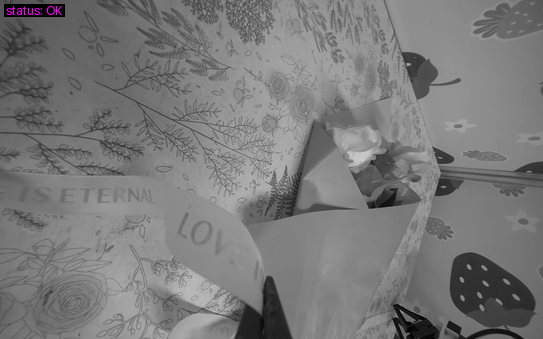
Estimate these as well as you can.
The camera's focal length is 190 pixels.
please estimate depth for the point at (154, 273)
159 millimeters

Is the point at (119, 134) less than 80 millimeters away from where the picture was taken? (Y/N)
N

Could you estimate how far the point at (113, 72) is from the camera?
126 millimeters

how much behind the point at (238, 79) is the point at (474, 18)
139 millimeters

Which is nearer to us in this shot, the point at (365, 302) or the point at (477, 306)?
the point at (365, 302)

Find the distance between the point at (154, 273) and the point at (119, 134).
108 millimeters

